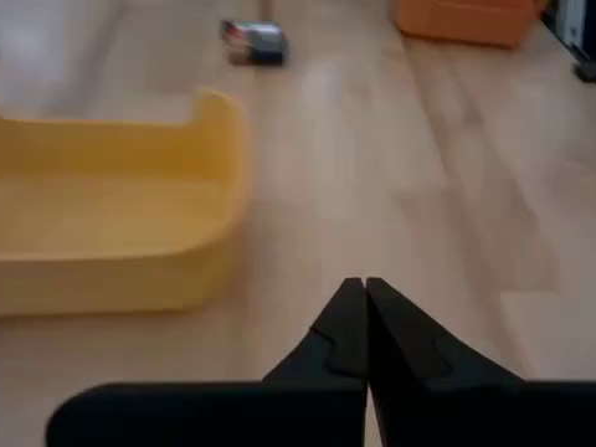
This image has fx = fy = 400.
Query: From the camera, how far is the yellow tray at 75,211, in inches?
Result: 8.8 inches.
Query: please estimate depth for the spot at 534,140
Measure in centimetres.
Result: 30.7 centimetres.
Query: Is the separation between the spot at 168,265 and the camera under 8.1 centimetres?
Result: No.
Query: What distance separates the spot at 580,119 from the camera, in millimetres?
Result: 334 millimetres.
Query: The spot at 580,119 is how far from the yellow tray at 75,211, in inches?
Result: 15.4 inches.
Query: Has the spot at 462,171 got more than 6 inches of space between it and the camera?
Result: Yes.
